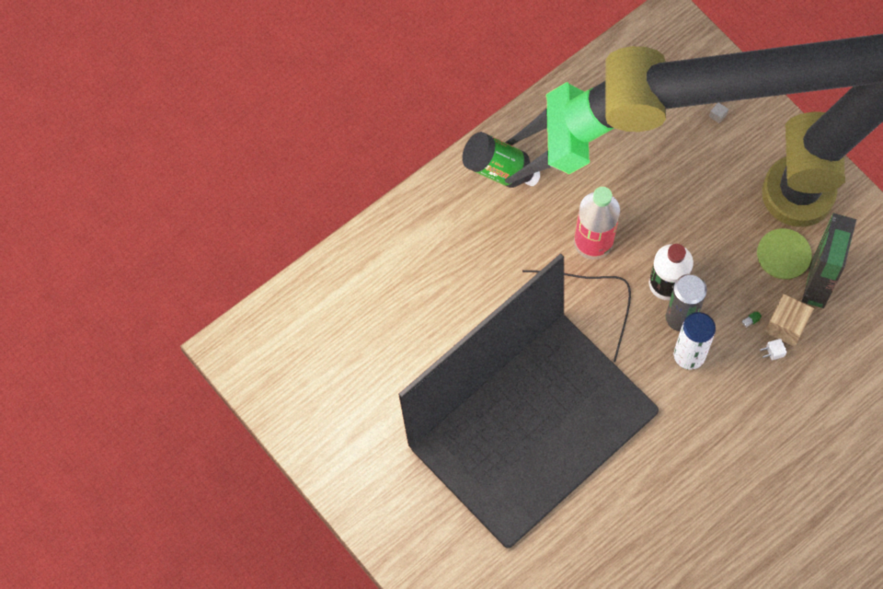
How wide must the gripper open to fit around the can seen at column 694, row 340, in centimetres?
5
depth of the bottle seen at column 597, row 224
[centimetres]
329
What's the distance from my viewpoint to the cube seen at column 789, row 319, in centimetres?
332
